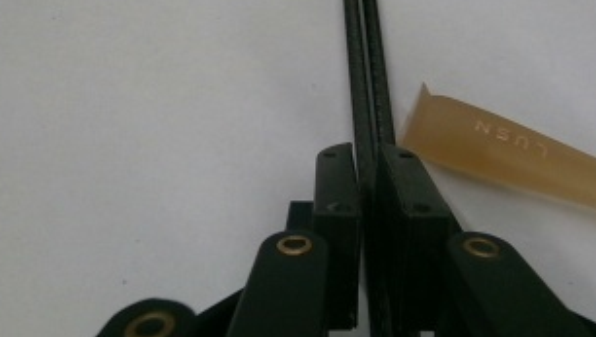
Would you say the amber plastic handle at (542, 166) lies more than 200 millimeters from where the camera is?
no
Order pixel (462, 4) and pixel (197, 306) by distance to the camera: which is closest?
pixel (197, 306)
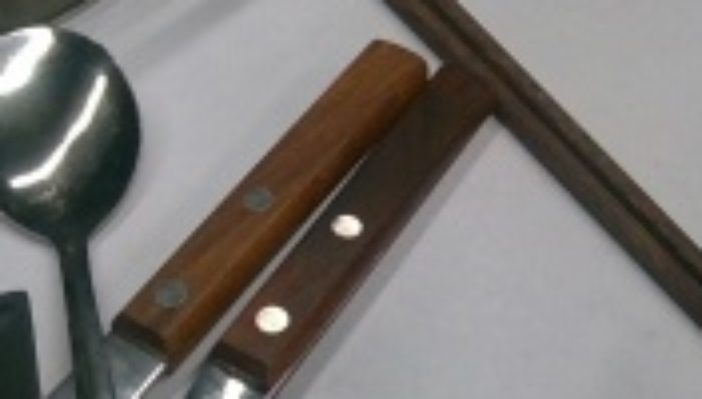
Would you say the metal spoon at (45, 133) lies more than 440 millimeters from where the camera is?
no
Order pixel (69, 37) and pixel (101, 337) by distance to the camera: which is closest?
pixel (101, 337)
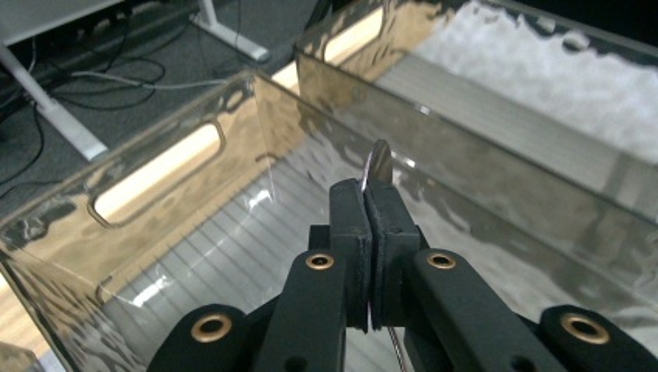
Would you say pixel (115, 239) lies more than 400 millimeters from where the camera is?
no
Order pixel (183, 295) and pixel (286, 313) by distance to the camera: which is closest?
pixel (286, 313)
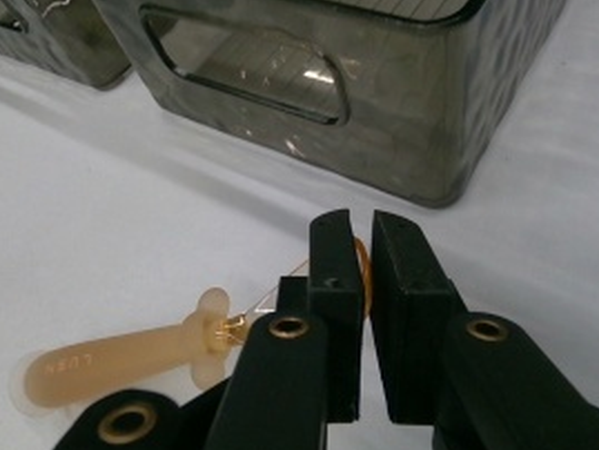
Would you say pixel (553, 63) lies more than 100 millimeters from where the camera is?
yes
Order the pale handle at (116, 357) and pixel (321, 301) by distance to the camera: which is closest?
pixel (321, 301)
